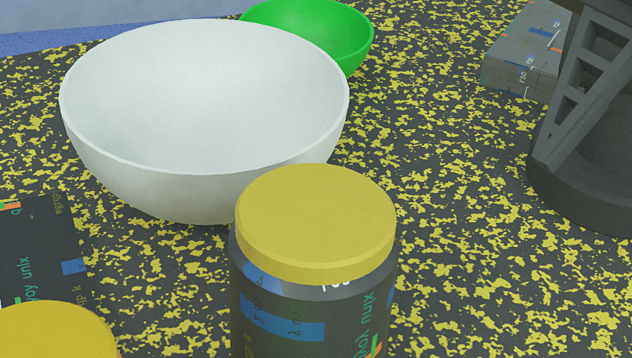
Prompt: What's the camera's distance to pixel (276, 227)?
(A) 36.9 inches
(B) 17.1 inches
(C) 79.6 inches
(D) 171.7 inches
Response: (B)

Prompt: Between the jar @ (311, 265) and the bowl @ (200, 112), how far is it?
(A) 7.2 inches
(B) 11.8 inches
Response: (B)

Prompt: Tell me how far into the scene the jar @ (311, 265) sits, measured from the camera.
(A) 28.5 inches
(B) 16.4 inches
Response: (B)

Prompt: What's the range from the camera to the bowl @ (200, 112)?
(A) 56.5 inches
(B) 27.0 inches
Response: (B)

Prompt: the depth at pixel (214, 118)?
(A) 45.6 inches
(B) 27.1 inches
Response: (B)

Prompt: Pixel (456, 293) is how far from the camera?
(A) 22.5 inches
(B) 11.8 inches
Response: (A)

